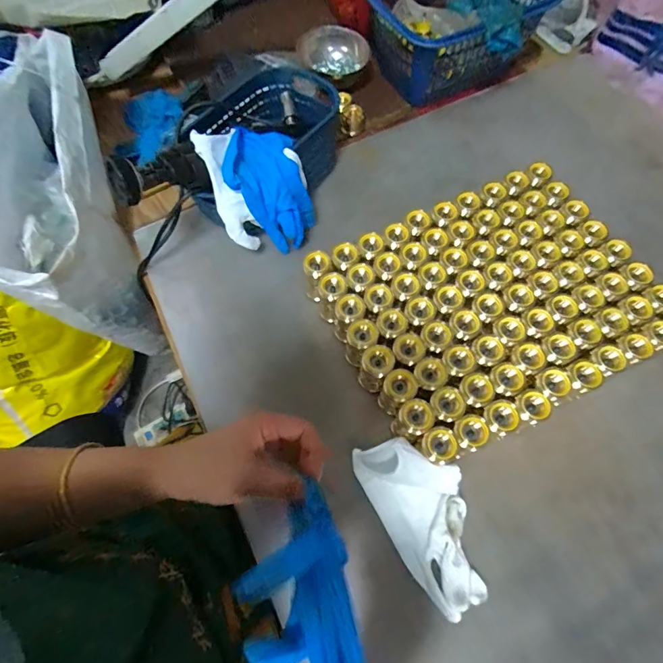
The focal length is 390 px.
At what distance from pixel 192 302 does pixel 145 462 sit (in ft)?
0.766

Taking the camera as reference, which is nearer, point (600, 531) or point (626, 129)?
point (600, 531)

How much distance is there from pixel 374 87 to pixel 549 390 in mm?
497

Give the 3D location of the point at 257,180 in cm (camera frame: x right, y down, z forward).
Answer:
(-8.1, -16.6, 43.2)

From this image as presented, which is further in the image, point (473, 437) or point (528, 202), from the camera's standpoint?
point (528, 202)

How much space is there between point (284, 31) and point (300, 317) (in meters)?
0.657

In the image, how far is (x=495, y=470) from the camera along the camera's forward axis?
0.388m

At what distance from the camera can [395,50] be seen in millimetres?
542

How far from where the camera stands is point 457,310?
407 millimetres

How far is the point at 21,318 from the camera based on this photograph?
676mm

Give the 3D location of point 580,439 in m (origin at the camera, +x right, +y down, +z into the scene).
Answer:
(0.253, 0.110, 0.400)

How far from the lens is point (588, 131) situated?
1.846 ft

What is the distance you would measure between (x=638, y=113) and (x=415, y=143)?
1.149ft

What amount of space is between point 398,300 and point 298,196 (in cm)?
17.3

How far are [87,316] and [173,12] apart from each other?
436 millimetres

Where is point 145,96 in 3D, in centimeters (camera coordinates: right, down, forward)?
(-30.3, -38.3, 63.9)

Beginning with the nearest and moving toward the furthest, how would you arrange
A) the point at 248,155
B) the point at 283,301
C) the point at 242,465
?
the point at 242,465 → the point at 248,155 → the point at 283,301

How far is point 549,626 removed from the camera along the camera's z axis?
33.6cm

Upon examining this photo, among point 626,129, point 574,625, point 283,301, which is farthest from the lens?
point 626,129

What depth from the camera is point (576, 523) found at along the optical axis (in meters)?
0.368

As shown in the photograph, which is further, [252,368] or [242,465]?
[252,368]

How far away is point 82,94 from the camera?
0.486 m

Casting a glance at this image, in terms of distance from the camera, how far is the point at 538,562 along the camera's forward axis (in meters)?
0.359
